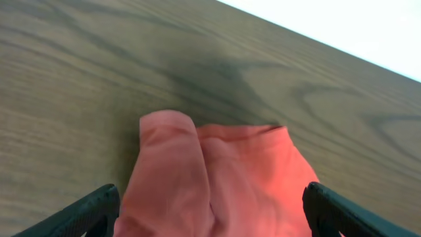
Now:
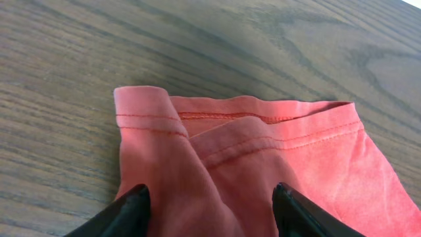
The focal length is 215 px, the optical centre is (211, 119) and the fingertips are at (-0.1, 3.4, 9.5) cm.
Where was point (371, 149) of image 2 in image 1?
[298, 158]
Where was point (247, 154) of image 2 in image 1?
[210, 164]
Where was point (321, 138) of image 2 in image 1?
[263, 151]
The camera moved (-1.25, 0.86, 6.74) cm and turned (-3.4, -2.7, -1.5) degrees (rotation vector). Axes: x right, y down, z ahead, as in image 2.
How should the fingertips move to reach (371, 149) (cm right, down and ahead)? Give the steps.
Match in image 1: (298, 158)
Lens distortion: small
Corrected for the turn = (298, 158) rotated by (3.4, 2.7, 1.5) degrees = (308, 148)
Shift in x = 308 - 371 = -63 px
Pixels from centre = 308 - 211 = 97 px
Depth = (focal length * move right - pixels from centre * move ahead) / shift = (215 * (-1.25) - 97 * 6.74) / (-63) = (-268.75 - 653.78) / (-63) = -922.53 / (-63) = 14.6 cm
Right of the camera ~ 11.0 cm
Down from the camera ~ 2.1 cm
From the fingertips = (right, down, depth) - fingertips = (11.0, 2.1, 14.6) - (-0.1, 3.4, 9.5) = (11.1, -1.3, 5.1) cm
Between the fingers? no
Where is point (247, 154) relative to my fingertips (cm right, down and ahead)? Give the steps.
Match in image 1: (210, 164)
Lens distortion: small
Corrected for the turn = (210, 164) rotated by (3.4, 2.7, 1.5) degrees = (219, 151)
Shift in x = 219 - 247 = -28 px
Pixels from centre = 219 - 211 = 8 px
Depth = (focal length * move right - pixels from centre * move ahead) / shift = (215 * (-1.25) - 8 * 6.74) / (-28) = (-268.75 - 53.92) / (-28) = -322.67 / (-28) = 11.5 cm
Right of the camera = (x - centre x) * depth / focal length = (247 - 211) * 11.5 / 215 = 1.9 cm
Down from the camera = (y - centre y) * depth / focal length = (154 - 119) * 11.5 / 215 = 1.9 cm
From the fingertips = (right, down, depth) - fingertips = (1.9, 1.9, 11.5) - (-0.1, 3.4, 9.5) = (2.0, -1.5, 2.0) cm
Between the fingers? no
